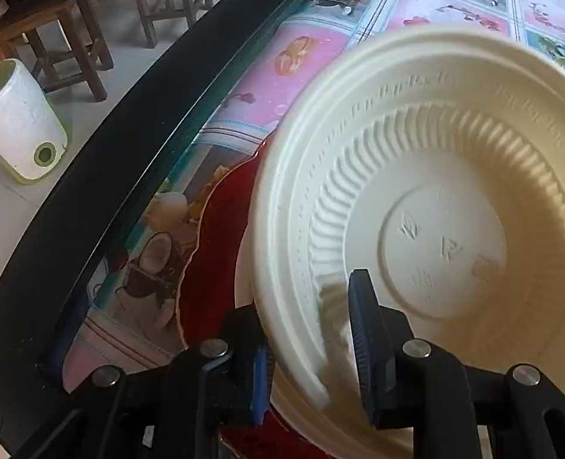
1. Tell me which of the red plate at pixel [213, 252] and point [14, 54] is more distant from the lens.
Point [14, 54], it's more distant.
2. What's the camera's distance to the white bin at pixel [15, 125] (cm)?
93 cm, roughly.
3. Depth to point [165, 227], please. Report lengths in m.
Approximately 0.20 m.
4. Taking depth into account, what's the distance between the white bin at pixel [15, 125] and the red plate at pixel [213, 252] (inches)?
I get 47 in.
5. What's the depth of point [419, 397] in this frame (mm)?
Its depth is about 67 mm.
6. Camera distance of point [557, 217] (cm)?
Close to 12 cm.
